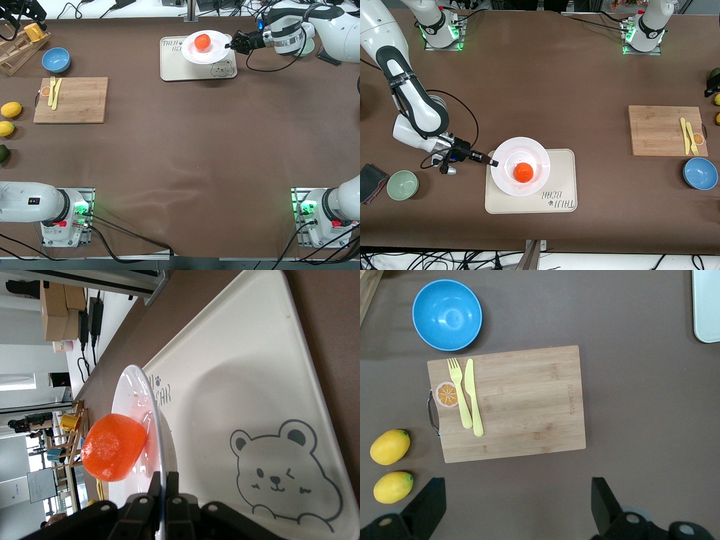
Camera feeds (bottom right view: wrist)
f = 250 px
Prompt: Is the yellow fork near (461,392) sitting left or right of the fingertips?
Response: left

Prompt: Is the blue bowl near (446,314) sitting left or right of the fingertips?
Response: left

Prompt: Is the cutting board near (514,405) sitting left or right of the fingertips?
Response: left

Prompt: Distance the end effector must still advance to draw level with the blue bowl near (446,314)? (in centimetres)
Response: 37.0 cm

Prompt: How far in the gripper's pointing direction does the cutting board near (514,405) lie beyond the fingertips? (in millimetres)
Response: 388 mm

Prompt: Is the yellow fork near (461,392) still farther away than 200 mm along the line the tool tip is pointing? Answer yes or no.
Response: yes

